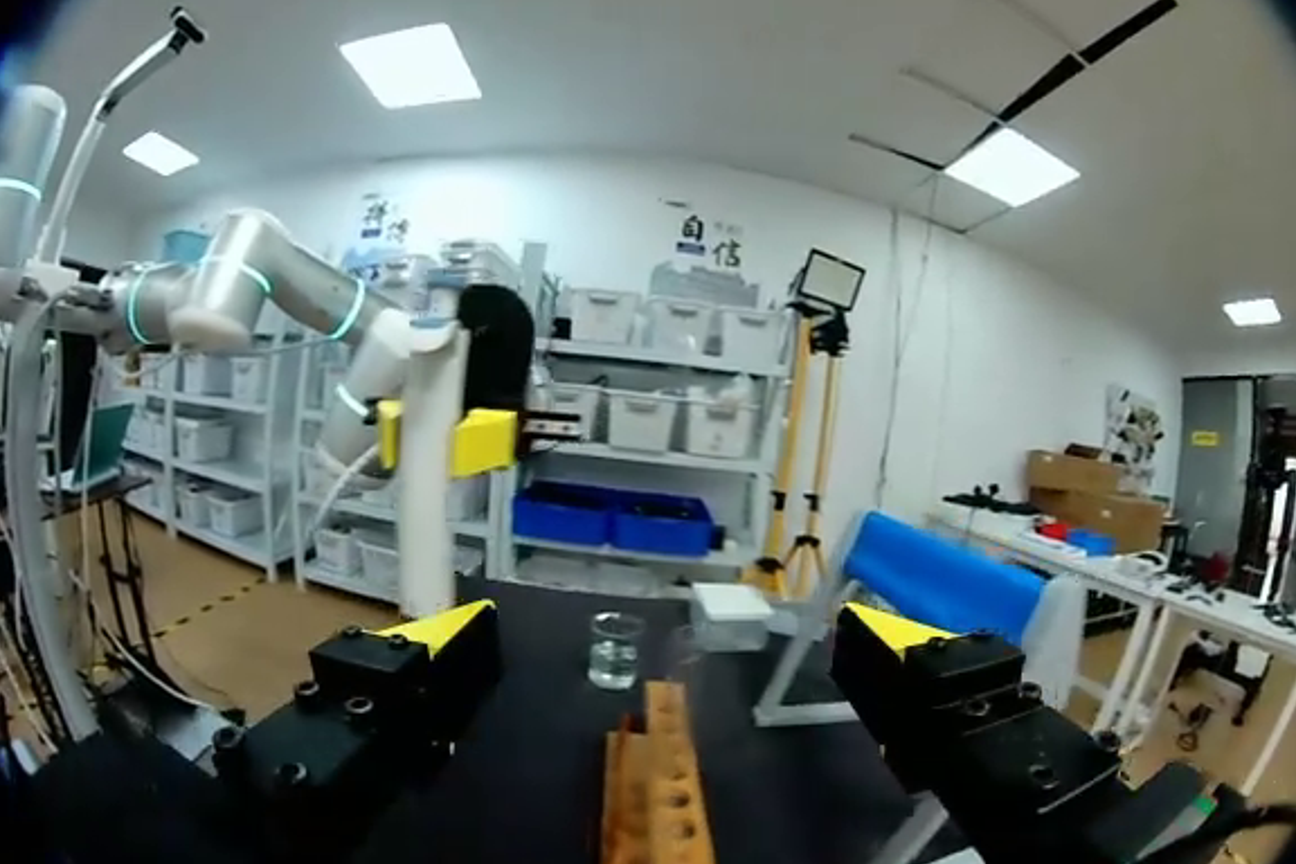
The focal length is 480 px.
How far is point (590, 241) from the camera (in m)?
2.439
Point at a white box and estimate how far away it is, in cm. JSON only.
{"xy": [604, 311], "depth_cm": 192.2}
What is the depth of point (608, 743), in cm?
40.9
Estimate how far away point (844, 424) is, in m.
2.607
